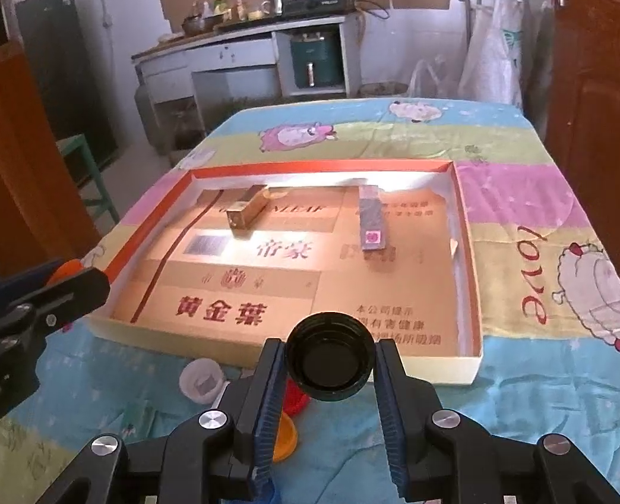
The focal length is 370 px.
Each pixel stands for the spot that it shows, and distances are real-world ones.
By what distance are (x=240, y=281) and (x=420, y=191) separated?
0.642 ft

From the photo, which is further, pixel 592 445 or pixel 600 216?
pixel 600 216

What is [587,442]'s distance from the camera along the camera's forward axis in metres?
0.145

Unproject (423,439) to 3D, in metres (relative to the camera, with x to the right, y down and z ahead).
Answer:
(0.024, 0.040, 0.068)

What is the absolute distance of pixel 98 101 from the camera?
2350mm

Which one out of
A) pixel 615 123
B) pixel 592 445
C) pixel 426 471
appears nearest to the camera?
pixel 426 471

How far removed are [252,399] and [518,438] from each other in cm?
16.7

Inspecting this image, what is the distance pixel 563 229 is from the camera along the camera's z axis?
28.6cm

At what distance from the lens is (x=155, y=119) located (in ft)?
6.748

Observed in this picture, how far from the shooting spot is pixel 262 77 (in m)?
1.913

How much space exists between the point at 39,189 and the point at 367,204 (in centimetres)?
33.8

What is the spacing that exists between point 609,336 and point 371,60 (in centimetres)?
204.5

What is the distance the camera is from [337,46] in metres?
1.565

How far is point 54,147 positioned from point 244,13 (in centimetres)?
200.5

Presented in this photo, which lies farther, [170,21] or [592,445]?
[170,21]

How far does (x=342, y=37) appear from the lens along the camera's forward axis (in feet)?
4.706

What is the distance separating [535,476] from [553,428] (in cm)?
15.4

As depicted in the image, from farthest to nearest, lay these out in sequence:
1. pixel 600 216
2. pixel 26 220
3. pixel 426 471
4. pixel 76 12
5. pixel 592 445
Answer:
pixel 76 12, pixel 600 216, pixel 26 220, pixel 592 445, pixel 426 471

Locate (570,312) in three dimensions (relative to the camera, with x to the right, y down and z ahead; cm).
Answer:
(19.0, 4.5, 21.7)

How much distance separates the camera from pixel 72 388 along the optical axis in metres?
0.233

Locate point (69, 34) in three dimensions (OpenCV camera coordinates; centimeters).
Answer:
(-178.5, -157.4, 189.4)

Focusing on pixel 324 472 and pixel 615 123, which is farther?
pixel 615 123

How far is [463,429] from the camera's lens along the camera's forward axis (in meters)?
0.066
